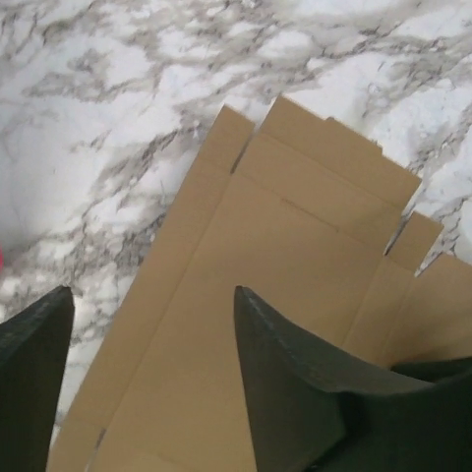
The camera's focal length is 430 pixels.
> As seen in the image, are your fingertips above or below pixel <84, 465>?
In the image, the fingertips are above pixel <84, 465>.
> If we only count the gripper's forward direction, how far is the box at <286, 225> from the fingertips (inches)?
Still 5.0 in.
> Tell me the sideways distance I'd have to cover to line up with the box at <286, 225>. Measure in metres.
0.091 m right to line up with the box at <286, 225>.
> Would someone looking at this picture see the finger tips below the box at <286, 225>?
Yes.
